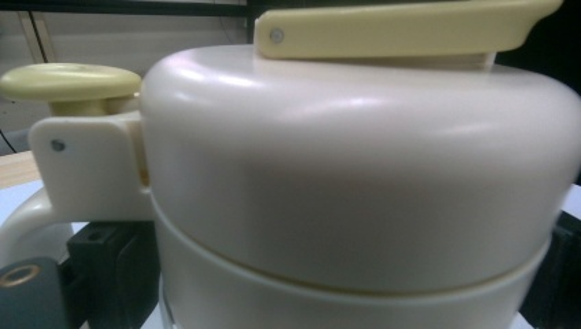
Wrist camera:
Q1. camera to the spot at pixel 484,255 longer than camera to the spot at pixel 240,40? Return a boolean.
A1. False

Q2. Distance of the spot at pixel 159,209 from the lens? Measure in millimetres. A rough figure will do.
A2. 63

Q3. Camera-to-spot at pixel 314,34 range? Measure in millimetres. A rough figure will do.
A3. 61

